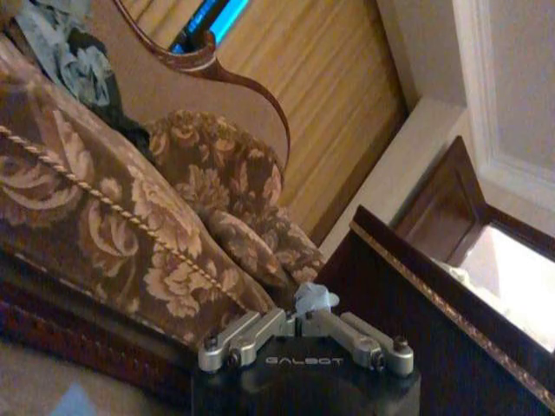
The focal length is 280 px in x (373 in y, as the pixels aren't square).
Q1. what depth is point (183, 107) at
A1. 150.6 cm

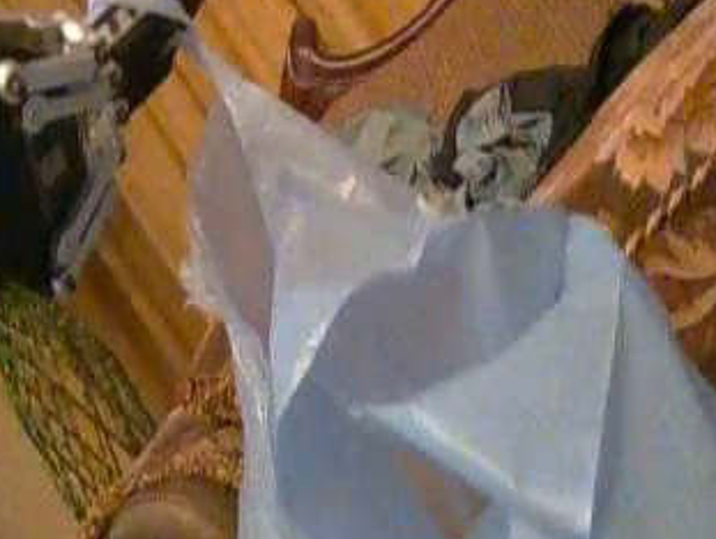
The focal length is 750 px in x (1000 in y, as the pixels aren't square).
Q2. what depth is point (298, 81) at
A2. 177.0 cm

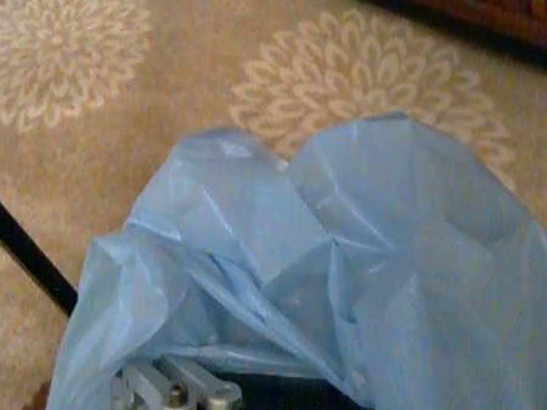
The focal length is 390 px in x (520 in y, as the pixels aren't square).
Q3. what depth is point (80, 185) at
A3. 56.5 cm

